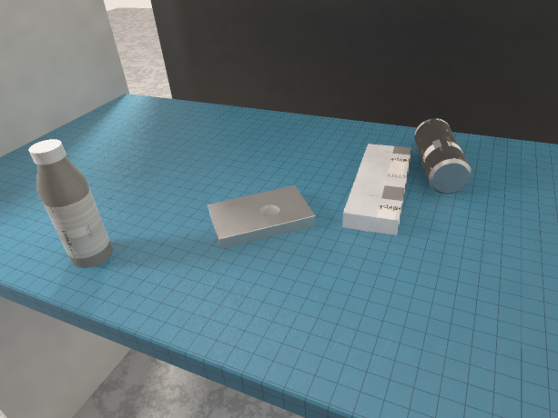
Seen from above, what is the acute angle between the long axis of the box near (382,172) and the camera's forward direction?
Roughly 21 degrees
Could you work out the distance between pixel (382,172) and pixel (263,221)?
Roughly 182 millimeters
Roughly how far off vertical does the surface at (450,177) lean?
Roughly 0 degrees
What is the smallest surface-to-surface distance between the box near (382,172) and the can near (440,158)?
Roughly 9 millimeters
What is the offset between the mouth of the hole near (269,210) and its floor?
Roughly 5 millimeters
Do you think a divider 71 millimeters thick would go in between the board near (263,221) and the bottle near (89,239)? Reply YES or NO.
YES
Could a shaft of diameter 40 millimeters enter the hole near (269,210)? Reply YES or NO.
NO
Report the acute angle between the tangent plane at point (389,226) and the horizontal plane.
Roughly 90 degrees
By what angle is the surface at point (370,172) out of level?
Roughly 0 degrees
